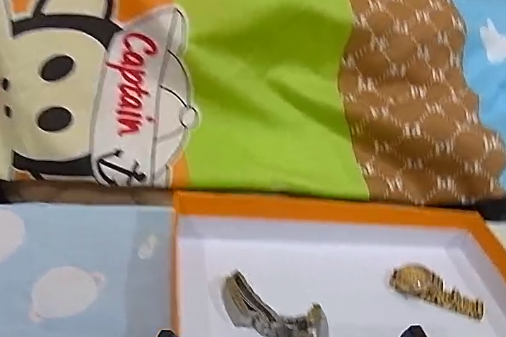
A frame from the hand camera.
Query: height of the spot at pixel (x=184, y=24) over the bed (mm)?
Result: It's 83 millimetres up.
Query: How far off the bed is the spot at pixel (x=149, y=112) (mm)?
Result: Its height is 19 millimetres.
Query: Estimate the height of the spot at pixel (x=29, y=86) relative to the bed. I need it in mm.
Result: Its height is 47 millimetres.
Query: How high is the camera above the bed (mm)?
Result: It's 165 millimetres up.
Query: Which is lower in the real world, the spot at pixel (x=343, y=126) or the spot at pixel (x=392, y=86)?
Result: It's the spot at pixel (x=343, y=126).
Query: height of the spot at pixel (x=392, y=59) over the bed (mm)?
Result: Its height is 80 millimetres.
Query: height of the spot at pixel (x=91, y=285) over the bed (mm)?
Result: Its height is 0 millimetres.
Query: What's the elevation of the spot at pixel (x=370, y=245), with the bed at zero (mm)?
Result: Its height is 0 millimetres.
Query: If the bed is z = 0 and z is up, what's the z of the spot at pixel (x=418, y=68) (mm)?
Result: Its height is 78 millimetres.
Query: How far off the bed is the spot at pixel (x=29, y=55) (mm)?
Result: Its height is 66 millimetres.
